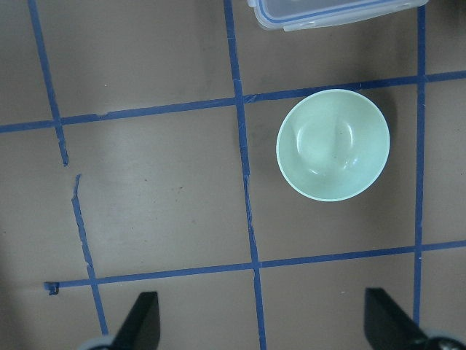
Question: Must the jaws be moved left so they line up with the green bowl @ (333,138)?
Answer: No.

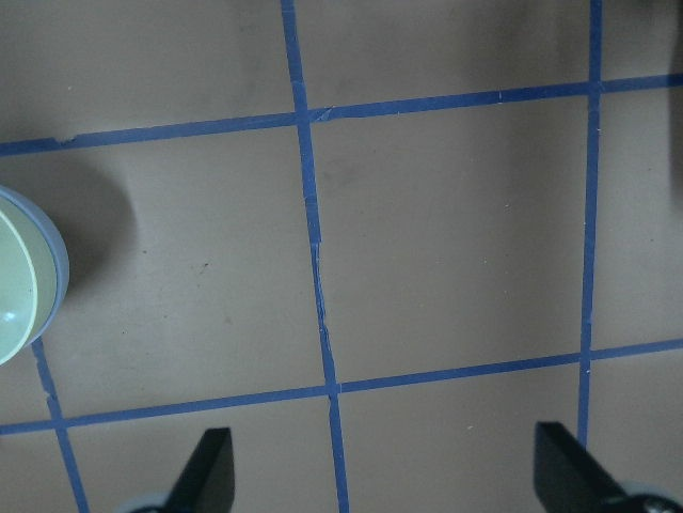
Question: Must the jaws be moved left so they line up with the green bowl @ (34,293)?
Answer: Yes.

